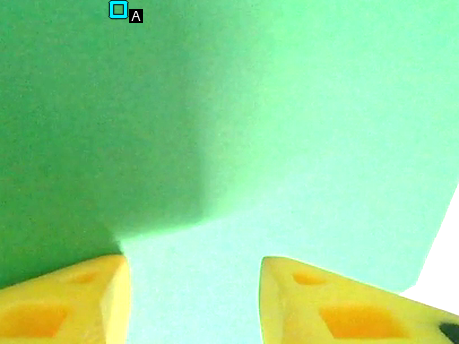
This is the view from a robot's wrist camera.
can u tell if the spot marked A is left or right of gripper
That's left.

